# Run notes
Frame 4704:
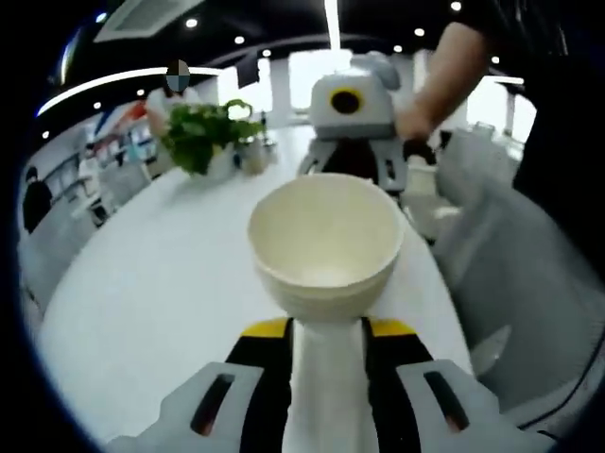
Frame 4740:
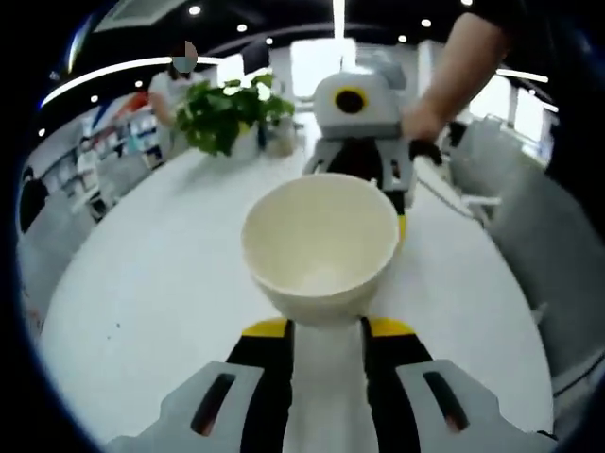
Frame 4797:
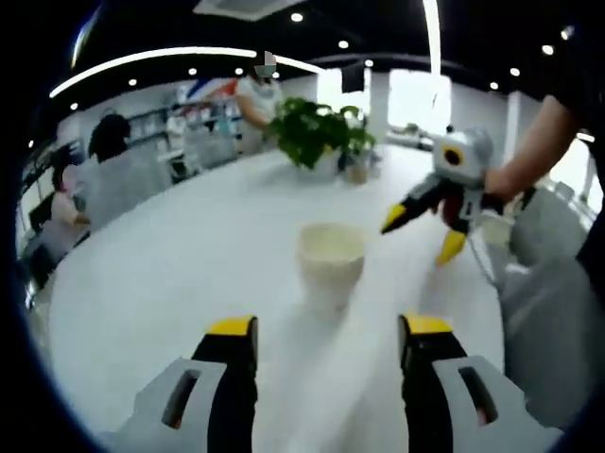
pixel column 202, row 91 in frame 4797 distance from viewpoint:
3.324 m
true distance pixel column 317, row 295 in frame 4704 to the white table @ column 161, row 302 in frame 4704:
0.313 m
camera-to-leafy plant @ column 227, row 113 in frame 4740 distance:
0.406 m
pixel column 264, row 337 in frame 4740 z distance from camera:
0.085 m
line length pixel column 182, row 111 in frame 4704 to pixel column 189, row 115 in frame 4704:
0.073 m
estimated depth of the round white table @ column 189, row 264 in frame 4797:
0.325 m
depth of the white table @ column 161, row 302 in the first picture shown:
0.230 m
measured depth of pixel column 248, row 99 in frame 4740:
0.421 m
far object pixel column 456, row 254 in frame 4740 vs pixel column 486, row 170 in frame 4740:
pixel column 486, row 170 in frame 4740
